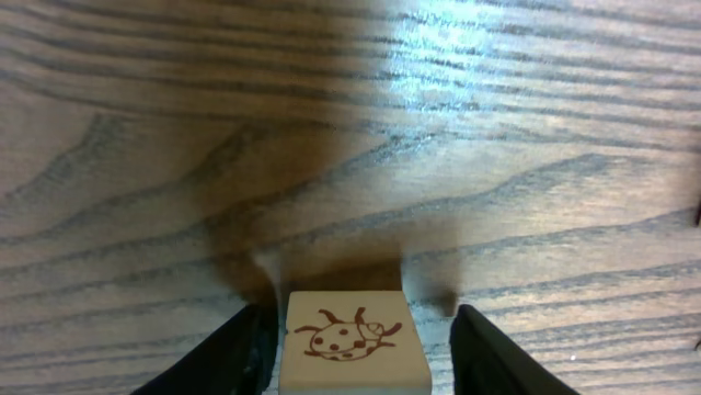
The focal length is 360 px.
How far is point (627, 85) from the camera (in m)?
0.08
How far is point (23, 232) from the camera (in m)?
0.09
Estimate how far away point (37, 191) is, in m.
0.08
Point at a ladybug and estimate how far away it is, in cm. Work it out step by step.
Pixel: (344, 341)
Endpoints: (312, 336), (397, 331)
Size in the image = sqrt((397 - 312)^2 + (336 - 331)^2) = 85 px
Real size: about 1.9 cm
Distance from the camera = focal length * real size / size in the image = 360 * 1.9 / 85 = 8.0 cm
